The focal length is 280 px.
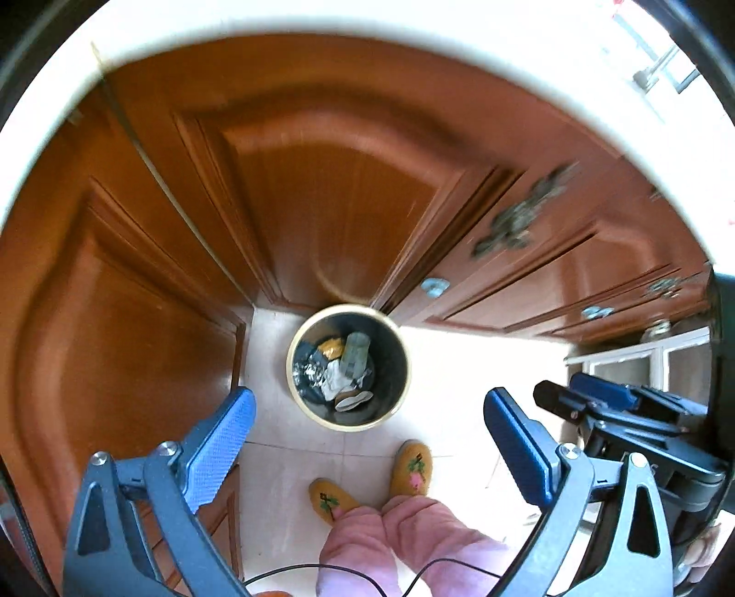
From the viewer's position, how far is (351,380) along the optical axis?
0.716 metres

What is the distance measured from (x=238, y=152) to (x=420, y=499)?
73.4 cm

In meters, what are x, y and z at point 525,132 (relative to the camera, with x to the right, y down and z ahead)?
(0.098, -0.110, 0.128)

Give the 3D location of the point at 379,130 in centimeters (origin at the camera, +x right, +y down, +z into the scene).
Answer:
(0.9, -11.7, 15.6)

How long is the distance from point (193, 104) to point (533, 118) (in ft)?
0.711

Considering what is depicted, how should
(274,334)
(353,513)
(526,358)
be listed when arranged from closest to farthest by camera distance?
(353,513)
(274,334)
(526,358)

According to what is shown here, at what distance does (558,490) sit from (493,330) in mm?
751

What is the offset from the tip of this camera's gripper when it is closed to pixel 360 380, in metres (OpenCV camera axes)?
(-0.014, 0.145, 0.590)

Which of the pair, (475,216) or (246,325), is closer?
(475,216)

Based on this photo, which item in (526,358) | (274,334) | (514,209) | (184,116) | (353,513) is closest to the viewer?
(184,116)

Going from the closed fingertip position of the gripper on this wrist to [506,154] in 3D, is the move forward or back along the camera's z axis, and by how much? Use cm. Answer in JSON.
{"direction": "forward", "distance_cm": 2.2}

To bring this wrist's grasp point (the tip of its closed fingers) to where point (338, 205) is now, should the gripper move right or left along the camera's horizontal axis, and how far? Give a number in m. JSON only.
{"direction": "left", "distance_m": 0.025}

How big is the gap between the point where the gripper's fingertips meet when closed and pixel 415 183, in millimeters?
160

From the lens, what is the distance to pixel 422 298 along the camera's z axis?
0.456m

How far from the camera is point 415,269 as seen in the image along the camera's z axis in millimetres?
369

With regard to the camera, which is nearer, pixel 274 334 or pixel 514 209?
pixel 514 209

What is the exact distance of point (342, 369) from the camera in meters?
0.711

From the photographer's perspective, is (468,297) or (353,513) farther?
(353,513)

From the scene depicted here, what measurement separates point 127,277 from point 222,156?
0.143m

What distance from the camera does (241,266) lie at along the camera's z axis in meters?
0.429

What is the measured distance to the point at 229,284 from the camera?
490 millimetres

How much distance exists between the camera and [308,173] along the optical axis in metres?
0.208

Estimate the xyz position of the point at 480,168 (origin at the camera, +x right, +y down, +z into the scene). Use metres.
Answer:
(0.082, -0.103, 0.173)

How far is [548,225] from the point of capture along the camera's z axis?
0.230 metres

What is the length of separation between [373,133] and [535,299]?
1.446 ft

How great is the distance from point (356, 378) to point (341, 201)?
54.3 cm

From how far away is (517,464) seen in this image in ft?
0.247
